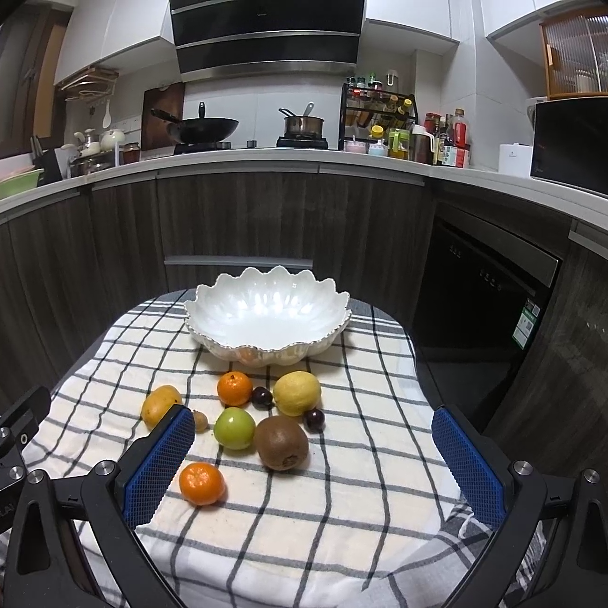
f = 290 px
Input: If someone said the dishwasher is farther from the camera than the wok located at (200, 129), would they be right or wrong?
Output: wrong
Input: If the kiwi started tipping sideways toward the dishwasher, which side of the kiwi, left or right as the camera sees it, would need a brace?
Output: right
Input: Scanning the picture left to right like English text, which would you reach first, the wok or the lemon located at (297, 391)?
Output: the wok
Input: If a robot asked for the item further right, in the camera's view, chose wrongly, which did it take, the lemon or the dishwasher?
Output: the lemon
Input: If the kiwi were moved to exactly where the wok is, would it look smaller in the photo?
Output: yes
